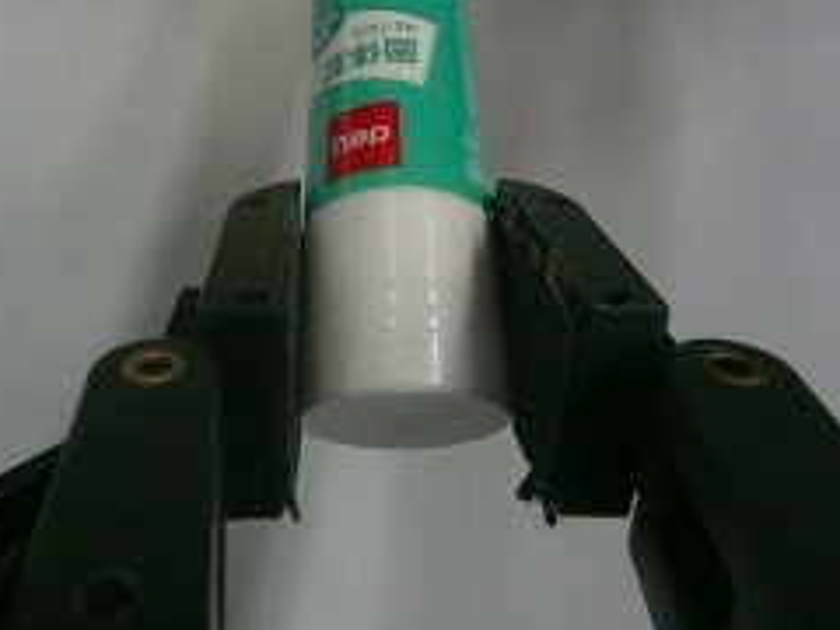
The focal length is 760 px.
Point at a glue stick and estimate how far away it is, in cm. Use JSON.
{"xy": [404, 369], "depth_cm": 7.3}
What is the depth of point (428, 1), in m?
0.095
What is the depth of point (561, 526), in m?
0.171
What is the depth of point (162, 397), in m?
0.065
